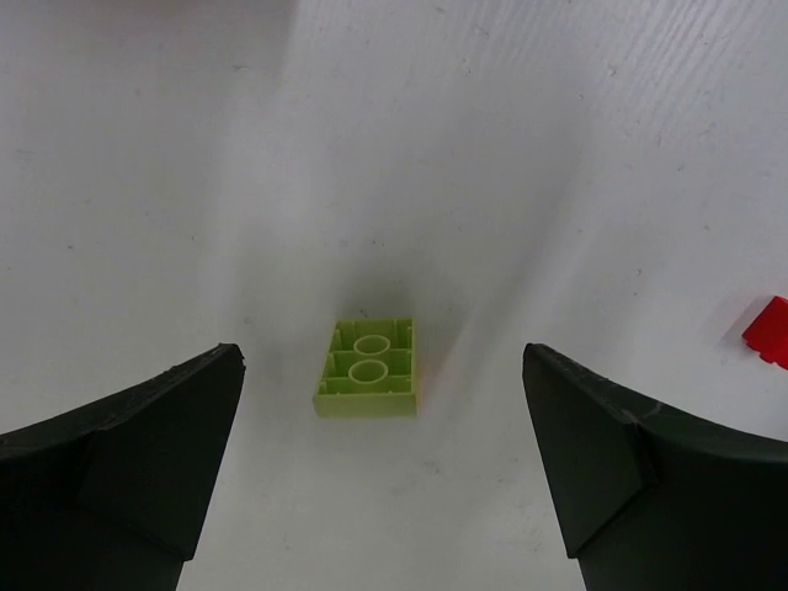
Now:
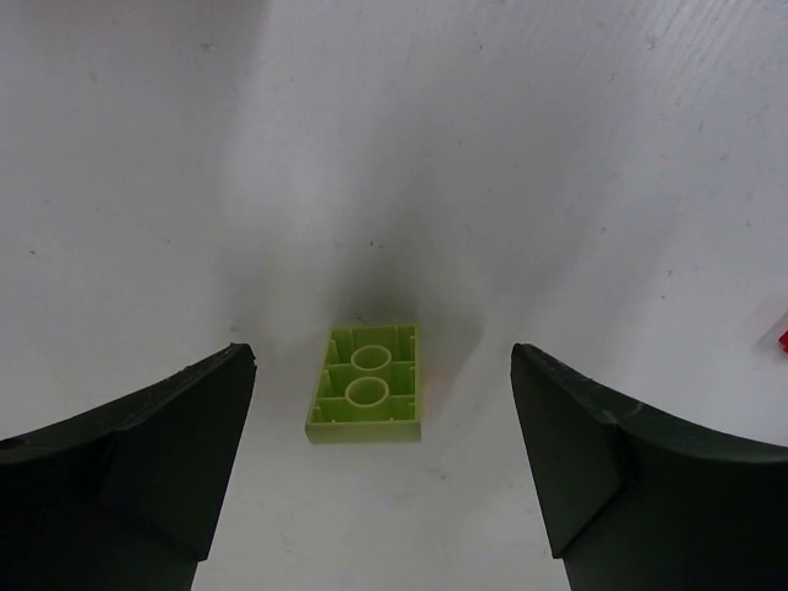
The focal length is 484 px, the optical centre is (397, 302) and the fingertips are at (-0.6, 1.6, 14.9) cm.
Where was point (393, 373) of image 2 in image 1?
[391, 358]
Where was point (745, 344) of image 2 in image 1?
[711, 339]
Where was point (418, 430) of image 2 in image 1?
[413, 405]
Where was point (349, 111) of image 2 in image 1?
[356, 125]
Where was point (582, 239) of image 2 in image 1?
[562, 240]
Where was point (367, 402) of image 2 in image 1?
[368, 379]
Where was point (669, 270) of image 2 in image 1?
[639, 269]
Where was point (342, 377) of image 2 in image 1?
[345, 361]
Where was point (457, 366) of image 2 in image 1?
[450, 357]
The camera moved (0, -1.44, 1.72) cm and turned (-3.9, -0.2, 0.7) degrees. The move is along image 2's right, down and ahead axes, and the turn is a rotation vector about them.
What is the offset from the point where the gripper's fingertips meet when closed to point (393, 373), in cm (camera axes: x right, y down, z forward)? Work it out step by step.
Same point in image 1: (391, 358)
Lens distortion: small
Corrected for the turn = (391, 358) rotated by (3.9, 0.2, -0.7) degrees = (393, 325)
Parallax in y = 325 - 373 = -48 px
Pixels from centre = 325 - 302 = 23 px
Depth = (focal length × move down - pixels from centre × move ahead) / parallax = (484 × (-1.44) - 23 × 1.72) / (-48) = (-696.96 - 39.56) / (-48) = -736.52 / (-48) = 15.3 cm
Right of the camera = (x - centre x) × depth / focal length = (393 - 397) × 15.3 / 484 = -0.1 cm
Down from the camera = (y - centre y) × depth / focal length = (373 - 302) × 15.3 / 484 = 2.2 cm
From the fingertips = (right, down, depth) - fingertips = (-0.1, 2.2, 15.3) - (-0.6, 1.6, 14.9) = (0.5, 0.6, 0.4) cm
Between the fingers? yes
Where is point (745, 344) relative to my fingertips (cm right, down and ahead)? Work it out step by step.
Same point in image 1: (711, 339)
Lens distortion: small
Corrected for the turn = (711, 339) rotated by (3.9, 0.2, -0.7) degrees = (713, 302)
Parallax in y = 302 - 344 = -42 px
Pixels from centre = 302 - 302 = 0 px
Depth = (focal length × move down - pixels from centre × move ahead) / parallax = (484 × (-1.44) - 0 × 1.72) / (-42) = (-696.96 - 0) / (-42) = -696.96 / (-42) = 16.6 cm
Right of the camera ≈ 12.1 cm
Down from the camera ≈ 1.5 cm
From the fingertips = (right, down, depth) - fingertips = (12.1, 1.5, 16.6) - (-0.6, 1.6, 14.9) = (12.7, -0.1, 1.7) cm
Between the fingers? no
